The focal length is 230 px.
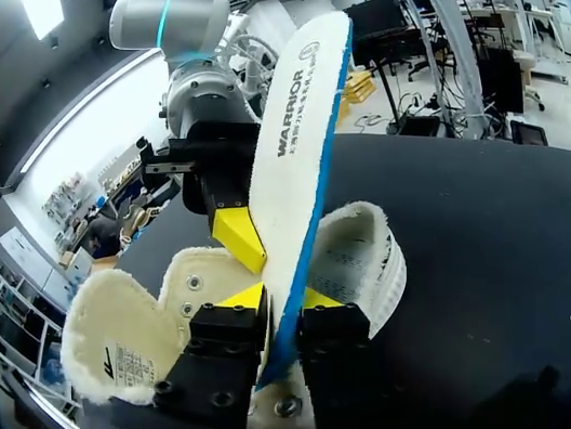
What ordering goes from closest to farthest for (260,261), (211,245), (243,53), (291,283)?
1. (291,283)
2. (260,261)
3. (211,245)
4. (243,53)

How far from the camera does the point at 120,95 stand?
3030 mm

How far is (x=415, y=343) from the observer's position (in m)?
0.111

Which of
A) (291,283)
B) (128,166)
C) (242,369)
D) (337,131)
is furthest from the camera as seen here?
(128,166)

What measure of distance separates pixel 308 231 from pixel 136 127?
4547 mm

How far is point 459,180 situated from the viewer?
17.1 centimetres

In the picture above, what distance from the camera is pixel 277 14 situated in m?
4.229

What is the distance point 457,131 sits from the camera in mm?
881

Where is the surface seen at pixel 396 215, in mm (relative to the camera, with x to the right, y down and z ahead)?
(100, 1, 190)

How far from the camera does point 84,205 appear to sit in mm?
3041

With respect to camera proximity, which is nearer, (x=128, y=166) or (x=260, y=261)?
(x=260, y=261)

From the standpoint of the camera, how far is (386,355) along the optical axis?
0.116 meters

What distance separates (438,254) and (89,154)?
4.766 metres

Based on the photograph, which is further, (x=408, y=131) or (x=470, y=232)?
(x=408, y=131)

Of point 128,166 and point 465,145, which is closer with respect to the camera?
point 465,145

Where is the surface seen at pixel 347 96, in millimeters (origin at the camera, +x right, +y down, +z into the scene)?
(741, -1373, 2374)

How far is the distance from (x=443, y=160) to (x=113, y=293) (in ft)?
0.951

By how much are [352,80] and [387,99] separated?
1.694ft

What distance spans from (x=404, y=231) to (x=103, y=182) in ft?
14.795

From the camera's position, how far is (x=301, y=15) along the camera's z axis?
4.321 metres

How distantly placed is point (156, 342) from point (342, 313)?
0.094 metres

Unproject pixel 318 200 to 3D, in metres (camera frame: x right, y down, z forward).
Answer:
(0.013, -0.005, 0.090)

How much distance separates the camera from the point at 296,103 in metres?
0.101
